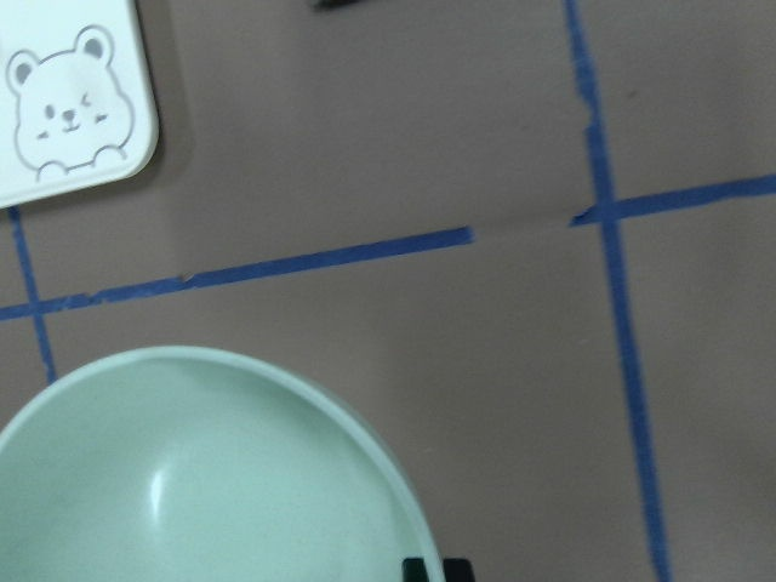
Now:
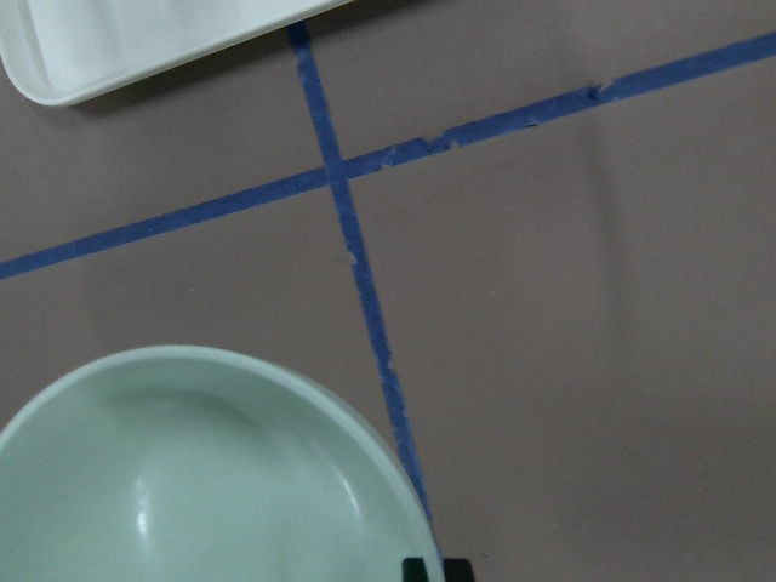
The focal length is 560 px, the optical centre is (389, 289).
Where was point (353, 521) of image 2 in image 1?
out of view
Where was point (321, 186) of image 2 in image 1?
[27, 316]
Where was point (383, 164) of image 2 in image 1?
[63, 307]
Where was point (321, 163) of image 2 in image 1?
[27, 300]
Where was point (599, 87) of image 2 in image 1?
[186, 278]
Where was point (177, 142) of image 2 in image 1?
out of view
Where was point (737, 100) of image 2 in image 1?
[264, 299]
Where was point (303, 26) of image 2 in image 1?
[16, 208]
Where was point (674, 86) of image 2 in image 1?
[228, 284]
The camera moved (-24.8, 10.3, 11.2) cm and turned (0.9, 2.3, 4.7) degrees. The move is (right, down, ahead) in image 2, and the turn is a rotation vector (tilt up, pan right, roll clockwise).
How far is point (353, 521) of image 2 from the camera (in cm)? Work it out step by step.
Same point in image 1: out of view, so can't triangulate
Estimated depth: about 18.5 cm
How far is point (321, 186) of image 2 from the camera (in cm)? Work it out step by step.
Same point in image 1: (27, 316)
Lens distortion: small
Without the rotation = (27, 316) rotated by (-0.9, -2.3, -4.7) degrees = (-2, 357)
Disparity in x = -2 - 321 = -323 px
Pixels from centre = -2 - 389 = -391 px
Depth = (focal length * move right - pixels from centre * move ahead) / disparity = (560 * (-24.8) - (-391) * 11.2) / (-323) = (-13888 - (-4379.2)) / (-323) = -9508.8 / (-323) = 29.4 cm
